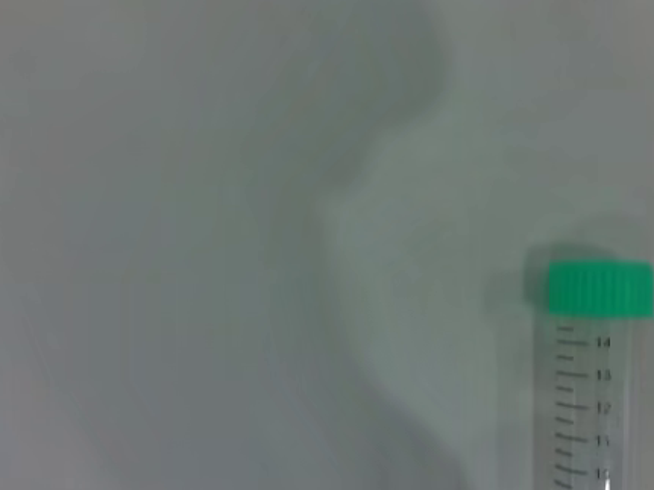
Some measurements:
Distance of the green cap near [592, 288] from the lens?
0.192m
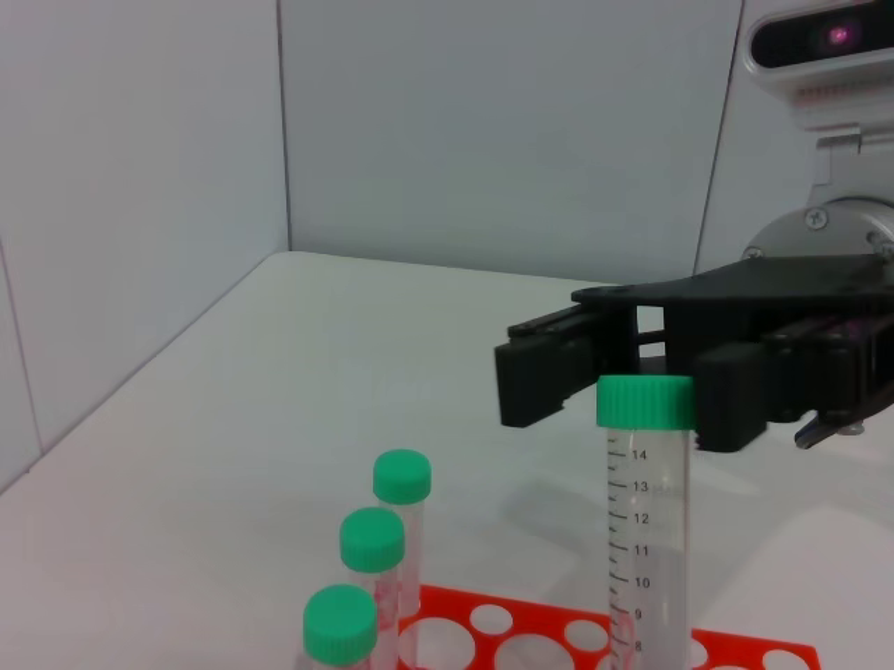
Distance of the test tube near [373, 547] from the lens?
0.263m
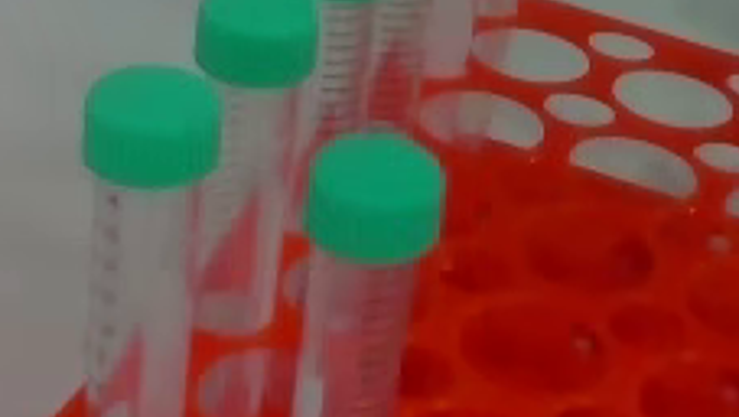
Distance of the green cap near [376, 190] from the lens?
0.297m
